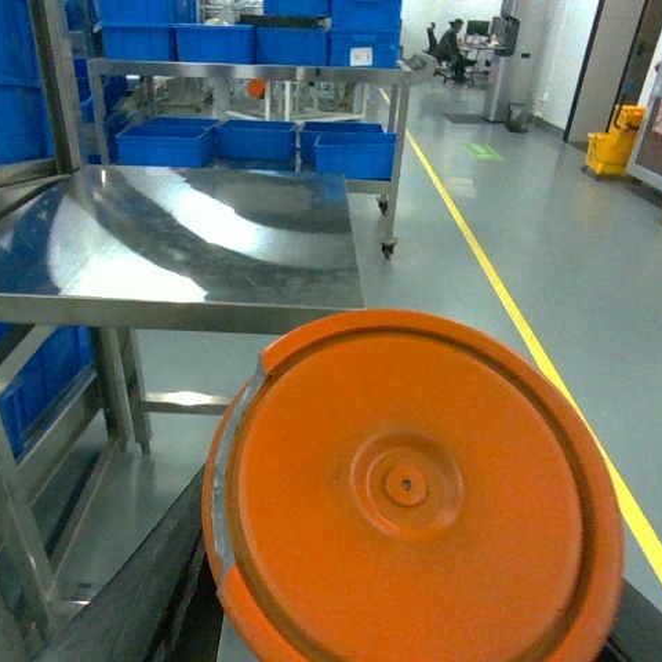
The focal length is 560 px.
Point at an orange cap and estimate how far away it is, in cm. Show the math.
Pixel: (408, 497)
Endpoints: (206, 486), (611, 486)
Apparent span = 611 - 206 = 405 px
Actual span: about 4.7 cm
Depth = focal length * actual span / apparent span = 560 * 4.7 / 405 = 6.5 cm
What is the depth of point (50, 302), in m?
0.633
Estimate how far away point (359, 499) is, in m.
0.066
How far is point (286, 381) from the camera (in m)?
0.068
